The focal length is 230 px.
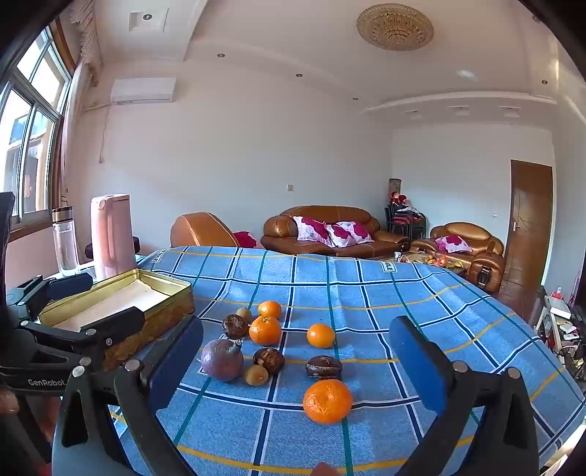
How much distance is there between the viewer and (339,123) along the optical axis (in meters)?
3.327

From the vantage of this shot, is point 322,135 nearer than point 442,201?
Yes

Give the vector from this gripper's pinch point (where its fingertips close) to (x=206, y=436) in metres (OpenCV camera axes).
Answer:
(-0.086, 0.137, 0.017)

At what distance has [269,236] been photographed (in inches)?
112.26

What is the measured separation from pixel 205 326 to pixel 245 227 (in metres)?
2.602

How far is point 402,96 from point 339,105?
113.4 centimetres

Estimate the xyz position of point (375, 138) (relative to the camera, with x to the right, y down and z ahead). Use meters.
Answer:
(1.604, -2.267, 3.881)

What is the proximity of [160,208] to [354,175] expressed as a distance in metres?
3.112

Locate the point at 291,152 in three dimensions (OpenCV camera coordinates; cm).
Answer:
(-6.0, -142.4, 298.5)

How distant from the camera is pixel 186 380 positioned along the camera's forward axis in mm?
216

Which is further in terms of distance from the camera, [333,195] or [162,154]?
[333,195]

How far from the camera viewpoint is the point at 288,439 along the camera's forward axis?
0.156 metres

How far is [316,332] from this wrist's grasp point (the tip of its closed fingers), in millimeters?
193

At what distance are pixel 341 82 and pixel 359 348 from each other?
3.700m

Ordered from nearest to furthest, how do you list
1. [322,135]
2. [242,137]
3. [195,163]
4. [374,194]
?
[195,163] < [242,137] < [322,135] < [374,194]

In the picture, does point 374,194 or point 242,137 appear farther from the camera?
point 374,194

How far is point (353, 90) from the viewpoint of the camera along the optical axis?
9.505ft

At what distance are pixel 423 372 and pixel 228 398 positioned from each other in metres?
0.213

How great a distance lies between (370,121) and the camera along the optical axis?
3713 mm

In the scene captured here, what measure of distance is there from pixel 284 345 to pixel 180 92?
9.666ft

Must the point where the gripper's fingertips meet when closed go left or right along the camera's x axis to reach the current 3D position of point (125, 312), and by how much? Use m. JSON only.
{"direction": "left", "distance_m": 0.114}

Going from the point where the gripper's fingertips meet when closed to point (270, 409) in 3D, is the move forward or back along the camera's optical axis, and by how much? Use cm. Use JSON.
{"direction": "forward", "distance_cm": 6.3}

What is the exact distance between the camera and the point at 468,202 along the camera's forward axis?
10.042 ft

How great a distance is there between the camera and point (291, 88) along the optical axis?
2.705 metres

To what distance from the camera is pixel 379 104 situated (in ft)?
10.657

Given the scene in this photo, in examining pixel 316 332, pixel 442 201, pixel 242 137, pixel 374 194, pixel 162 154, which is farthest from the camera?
pixel 374 194

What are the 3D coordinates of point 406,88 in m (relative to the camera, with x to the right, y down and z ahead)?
(1.757, -2.589, 2.527)
